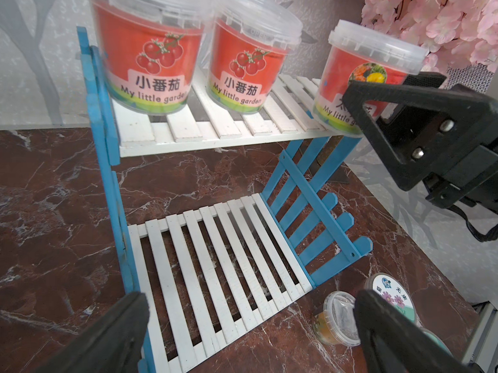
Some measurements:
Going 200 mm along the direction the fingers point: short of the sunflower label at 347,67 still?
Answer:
No
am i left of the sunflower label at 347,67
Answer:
Yes
